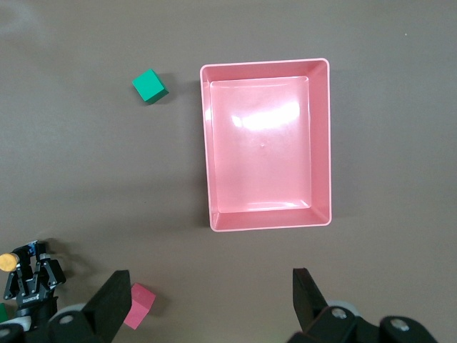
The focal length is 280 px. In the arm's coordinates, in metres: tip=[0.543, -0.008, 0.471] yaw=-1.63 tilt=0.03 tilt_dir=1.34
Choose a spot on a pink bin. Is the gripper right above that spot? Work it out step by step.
Pink bin: at (265, 221)
Going straight down, the gripper lands at: (228, 175)
Offset right in the image ≈ 0.079 m
Offset up in the image ≈ -0.092 m
Image right, in the arm's axes = (cos(yaw), sin(yaw)) = (cos(-1.63), sin(-1.63)) = (-0.059, -0.998)
Image up, in the arm's axes = (-sin(yaw), cos(yaw)) = (0.998, -0.059)
Move = offset right × image right + offset up × image up = 0.079 × (-0.059, -0.998) + (-0.092) × (0.998, -0.059) = (-0.096, -0.073) m
New position = tip + move = (0.543, -0.008) + (-0.096, -0.073) = (0.447, -0.081) m
Length of the move = √((-0.096)² + (-0.073)²) = 0.121 m
Lined up (within 0.02 m)? 0.121 ≥ 0.02, so no
